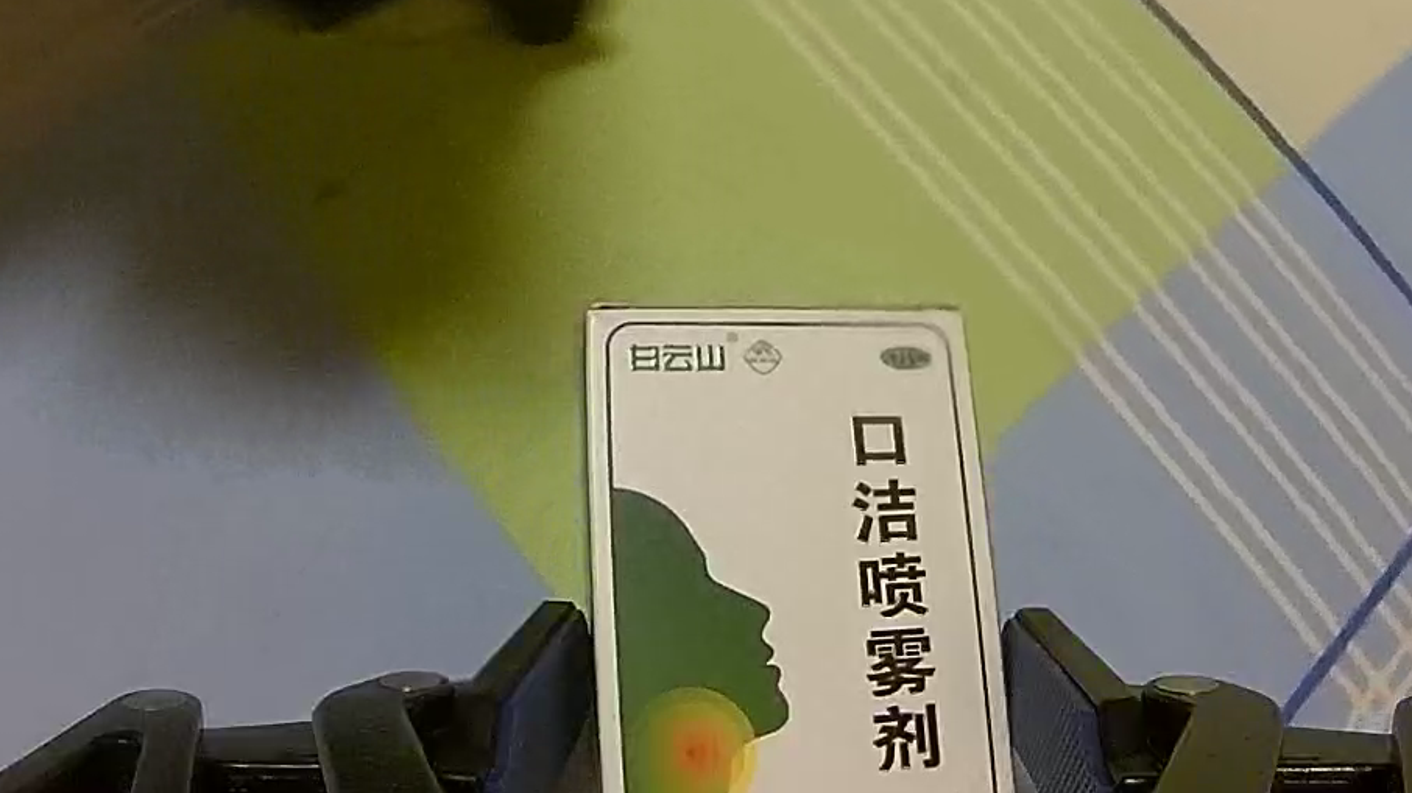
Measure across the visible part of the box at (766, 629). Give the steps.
Real size ~ 4.7 cm
Opposite edges: (595, 638), (995, 618)
Size in the image = sqrt((995 - 595)**2 + (638 - 618)**2) = 400 px
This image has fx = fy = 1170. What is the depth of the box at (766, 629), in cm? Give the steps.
Distance = focal length * real size / size in the image = 1170 * 4.7 / 400 = 13.7 cm
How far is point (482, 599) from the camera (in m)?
0.171
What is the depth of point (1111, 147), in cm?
22.3
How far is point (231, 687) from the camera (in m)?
0.158
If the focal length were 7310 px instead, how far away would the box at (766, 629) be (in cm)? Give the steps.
Distance = focal length * real size / size in the image = 7310 * 4.7 / 400 = 85.9 cm
